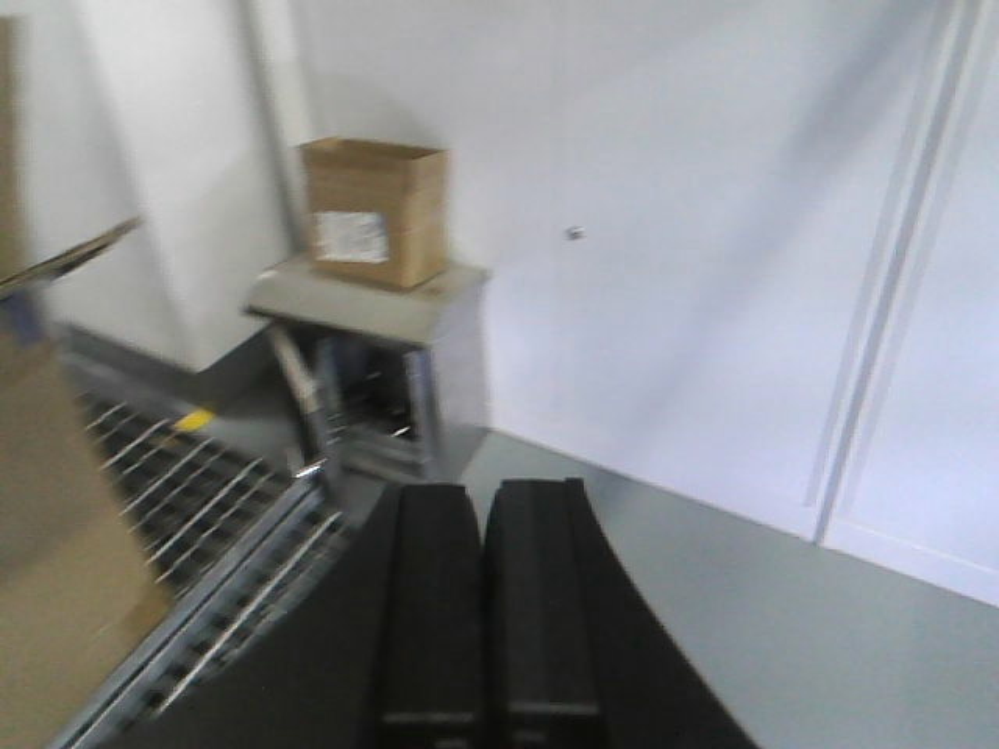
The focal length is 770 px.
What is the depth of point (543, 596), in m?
0.088
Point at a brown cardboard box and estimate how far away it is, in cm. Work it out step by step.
Position in the image: (366, 178)
Endpoints: (373, 142), (373, 281)
Apparent size = 281 - 142 = 139 px
Physical size ≈ 25.0 cm
Depth = focal length · physical size / apparent size = 770 · 25.0 / 139 = 138.5 cm
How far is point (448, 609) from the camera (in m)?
0.088
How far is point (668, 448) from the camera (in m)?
1.365
